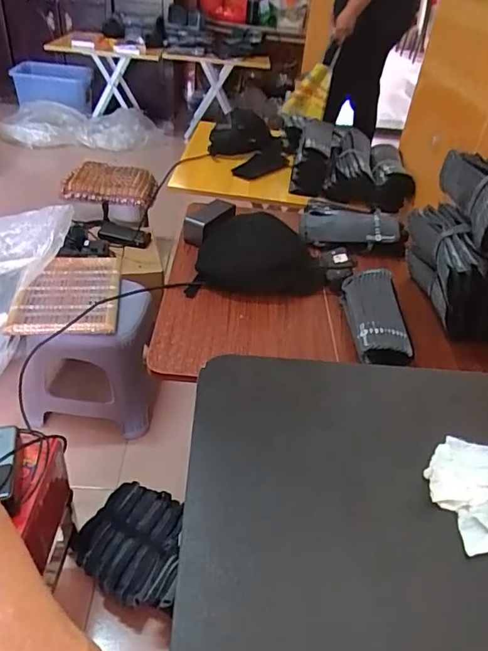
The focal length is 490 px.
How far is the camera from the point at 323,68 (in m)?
2.091

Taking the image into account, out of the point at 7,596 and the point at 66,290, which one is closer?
the point at 7,596

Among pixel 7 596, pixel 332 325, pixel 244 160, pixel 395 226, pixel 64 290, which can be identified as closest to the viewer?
pixel 7 596

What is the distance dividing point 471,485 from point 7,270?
1320 millimetres

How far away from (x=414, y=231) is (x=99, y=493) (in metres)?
0.903

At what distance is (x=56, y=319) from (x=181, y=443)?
17.55 inches

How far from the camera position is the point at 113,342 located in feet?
3.794

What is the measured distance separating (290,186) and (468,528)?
119.8 cm

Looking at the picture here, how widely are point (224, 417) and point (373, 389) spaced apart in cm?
12.1

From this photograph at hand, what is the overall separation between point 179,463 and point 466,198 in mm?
924

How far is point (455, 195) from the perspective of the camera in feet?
2.586

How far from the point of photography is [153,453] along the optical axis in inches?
51.41

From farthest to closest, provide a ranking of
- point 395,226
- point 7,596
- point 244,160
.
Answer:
point 244,160 > point 395,226 > point 7,596

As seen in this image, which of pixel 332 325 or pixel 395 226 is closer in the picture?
pixel 332 325

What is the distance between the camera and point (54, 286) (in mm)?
1283

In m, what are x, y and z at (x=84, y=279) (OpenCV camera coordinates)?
(-0.425, -0.123, 1.318)

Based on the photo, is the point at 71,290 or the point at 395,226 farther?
the point at 71,290

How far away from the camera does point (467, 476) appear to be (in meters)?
0.327

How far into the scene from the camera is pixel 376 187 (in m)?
1.264

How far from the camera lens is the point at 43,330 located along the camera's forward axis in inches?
43.57

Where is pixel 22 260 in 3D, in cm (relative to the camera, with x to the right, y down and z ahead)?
(-60.8, -17.9, 135.6)

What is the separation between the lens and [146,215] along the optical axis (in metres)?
1.892

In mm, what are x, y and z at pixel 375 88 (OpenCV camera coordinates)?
(564, -1019, 2114)
